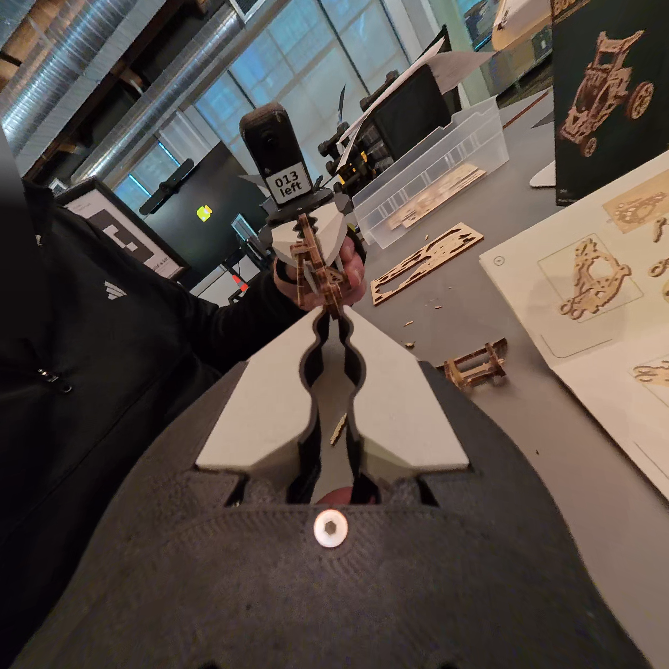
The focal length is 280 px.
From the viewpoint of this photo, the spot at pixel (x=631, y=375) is 0.148 m away.
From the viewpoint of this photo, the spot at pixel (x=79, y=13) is 2.138 m away.
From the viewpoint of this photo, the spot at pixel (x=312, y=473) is 0.252 m away.
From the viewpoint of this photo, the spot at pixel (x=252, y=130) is 0.243 m away.
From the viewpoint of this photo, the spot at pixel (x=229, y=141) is 4.413 m away.
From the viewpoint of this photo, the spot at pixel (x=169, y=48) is 3.485 m away.
